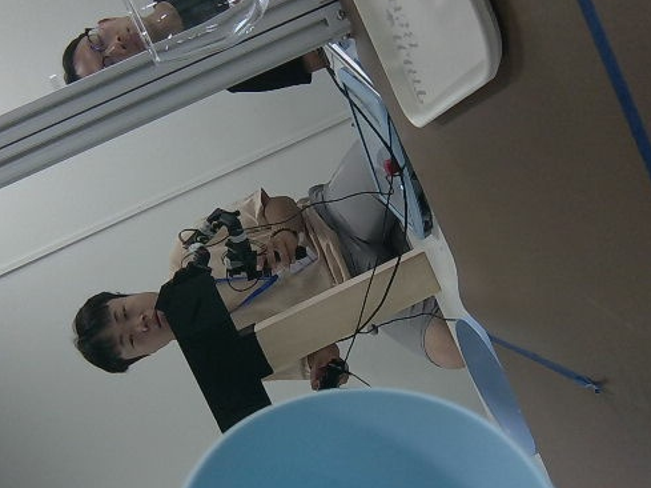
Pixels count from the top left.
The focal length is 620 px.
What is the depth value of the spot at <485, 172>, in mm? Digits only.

497

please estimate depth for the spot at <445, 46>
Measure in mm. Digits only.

457

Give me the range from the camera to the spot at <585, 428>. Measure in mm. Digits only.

531

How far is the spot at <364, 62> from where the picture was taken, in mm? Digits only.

674

